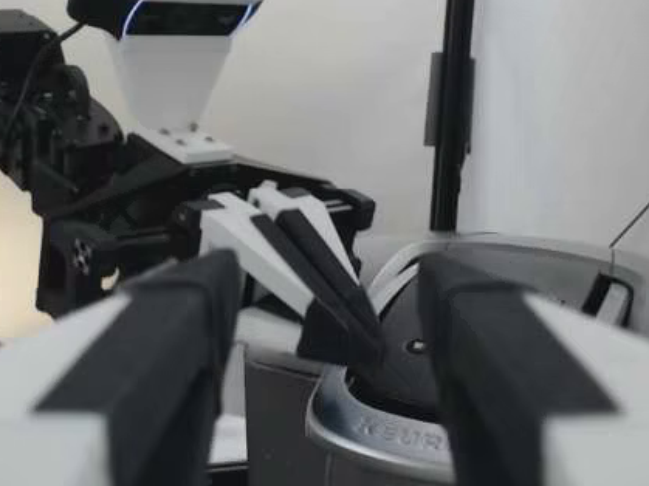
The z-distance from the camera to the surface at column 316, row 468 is 47 centimeters.
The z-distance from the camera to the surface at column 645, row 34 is 71 centimeters.
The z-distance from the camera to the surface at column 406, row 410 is 38 centimeters.
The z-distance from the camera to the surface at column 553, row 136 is 83 centimeters.
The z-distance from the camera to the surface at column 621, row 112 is 74 centimeters.
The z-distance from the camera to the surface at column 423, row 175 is 108 centimeters.
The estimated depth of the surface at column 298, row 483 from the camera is 48 centimeters.
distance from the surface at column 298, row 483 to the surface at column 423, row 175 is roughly 64 centimeters
